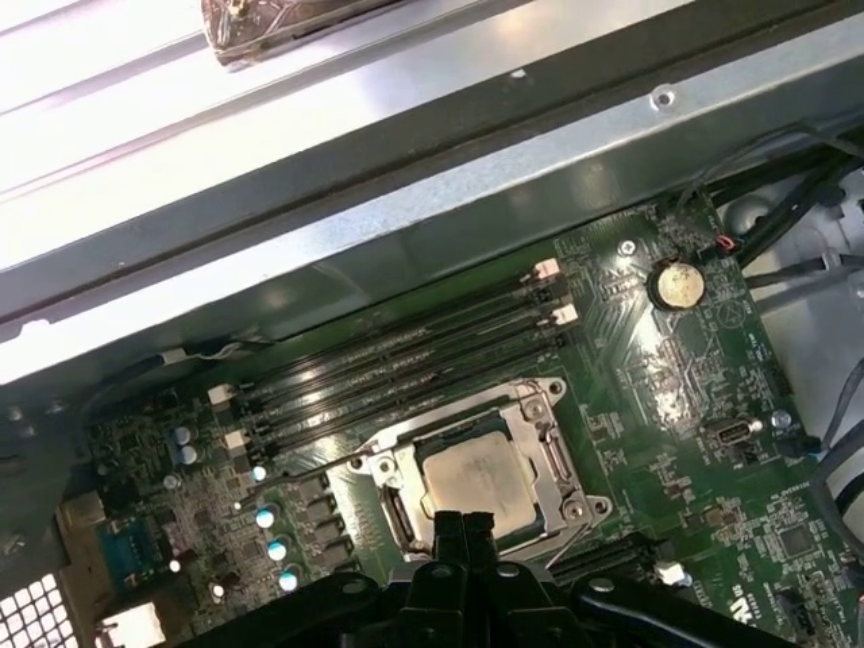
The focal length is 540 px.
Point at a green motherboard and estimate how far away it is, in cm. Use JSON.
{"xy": [259, 478], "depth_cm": 23.1}
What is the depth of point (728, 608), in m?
0.23
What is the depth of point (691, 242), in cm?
23.7
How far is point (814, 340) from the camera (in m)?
0.25
